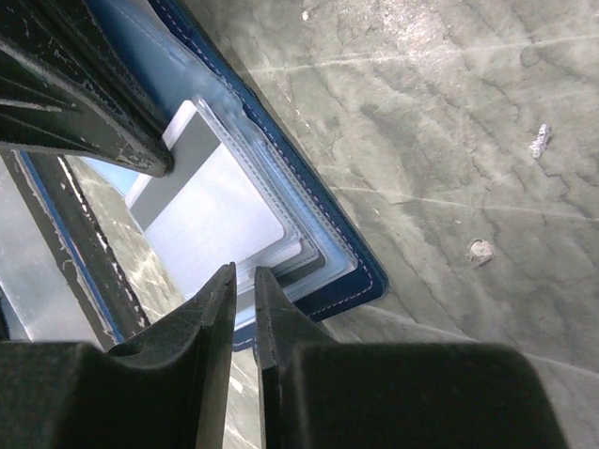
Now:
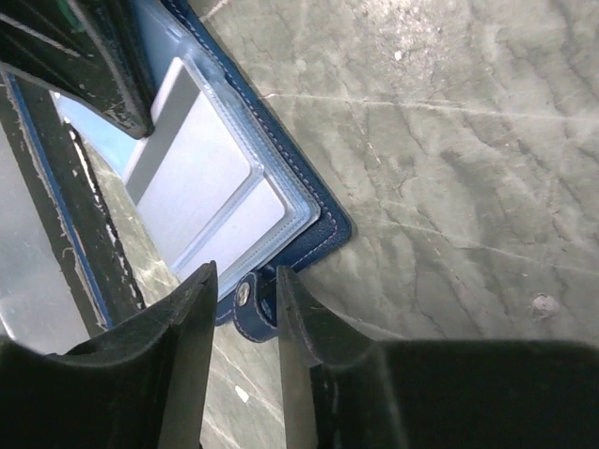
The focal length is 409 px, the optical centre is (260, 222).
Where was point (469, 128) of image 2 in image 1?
[380, 77]
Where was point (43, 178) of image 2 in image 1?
[38, 195]
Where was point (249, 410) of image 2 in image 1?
[245, 401]
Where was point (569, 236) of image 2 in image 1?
[490, 173]
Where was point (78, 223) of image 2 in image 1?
[74, 234]
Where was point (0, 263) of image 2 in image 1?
[20, 285]
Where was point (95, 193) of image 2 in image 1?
[82, 203]
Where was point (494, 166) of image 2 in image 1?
[409, 113]
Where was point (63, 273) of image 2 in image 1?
[69, 286]
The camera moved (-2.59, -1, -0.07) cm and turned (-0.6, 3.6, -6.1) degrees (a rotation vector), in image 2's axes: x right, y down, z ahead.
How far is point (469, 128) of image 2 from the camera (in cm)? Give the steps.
In image 1: (380, 77)
Lens distortion: small
With the camera's turn undone = (380, 77) rotated by (0.6, -3.6, 6.1) degrees = (368, 87)
Parallax in x = 368 - 469 = -101 px
Pixels from centre = 368 - 260 = 108 px
Depth = (focal length · move right - pixels from centre · move ahead) / parallax = (409 · (-2.59) - 108 · (-0.07)) / (-101) = (-1059.31 - (-7.56)) / (-101) = -1051.75 / (-101) = 10.4 cm
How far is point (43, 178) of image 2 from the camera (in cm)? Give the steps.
In image 1: (38, 195)
Lens distortion: small
With the camera's turn undone = (38, 195) rotated by (0.6, -3.6, 6.1) degrees = (8, 164)
Parallax in x = 8 - 43 = -35 px
Pixels from centre = 8 - 260 = -252 px
Depth = (focal length · move right - pixels from centre · move ahead) / parallax = (409 · (-2.59) - (-252) · (-0.07)) / (-35) = (-1059.31 - 17.64) / (-35) = -1076.95 / (-35) = 30.8 cm
